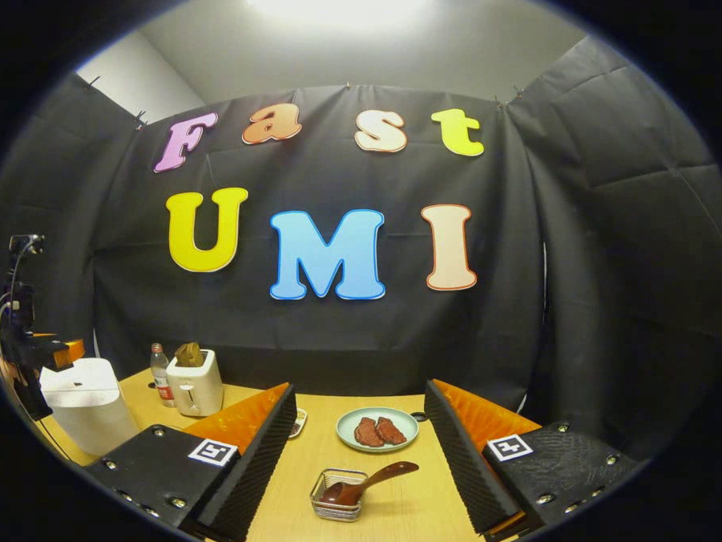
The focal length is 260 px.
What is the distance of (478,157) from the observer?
79.7 cm

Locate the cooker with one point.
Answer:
[87, 402]

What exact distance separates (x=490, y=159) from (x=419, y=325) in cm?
73.8

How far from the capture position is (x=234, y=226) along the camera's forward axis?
755mm

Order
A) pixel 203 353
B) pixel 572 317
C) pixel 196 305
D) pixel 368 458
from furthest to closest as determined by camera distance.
1. pixel 196 305
2. pixel 203 353
3. pixel 572 317
4. pixel 368 458

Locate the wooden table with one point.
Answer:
[396, 521]

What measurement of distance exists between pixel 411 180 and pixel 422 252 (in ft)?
0.90

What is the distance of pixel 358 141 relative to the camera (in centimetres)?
79.6

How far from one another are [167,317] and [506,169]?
138.9cm

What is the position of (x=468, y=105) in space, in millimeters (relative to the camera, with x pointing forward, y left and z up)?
(837, -475, 832)

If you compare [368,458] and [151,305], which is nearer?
[368,458]

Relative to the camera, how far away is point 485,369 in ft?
2.38

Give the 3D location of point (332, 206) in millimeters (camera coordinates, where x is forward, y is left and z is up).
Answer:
(775, 89, 227)

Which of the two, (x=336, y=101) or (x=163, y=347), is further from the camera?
(x=336, y=101)

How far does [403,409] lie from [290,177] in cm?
87.9

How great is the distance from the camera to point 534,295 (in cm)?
71.7

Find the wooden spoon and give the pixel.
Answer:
(372,480)

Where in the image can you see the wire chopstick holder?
[336,510]

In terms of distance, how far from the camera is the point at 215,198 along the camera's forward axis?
75.7cm

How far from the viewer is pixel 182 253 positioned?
73.8cm

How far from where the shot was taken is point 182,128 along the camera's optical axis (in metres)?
0.75
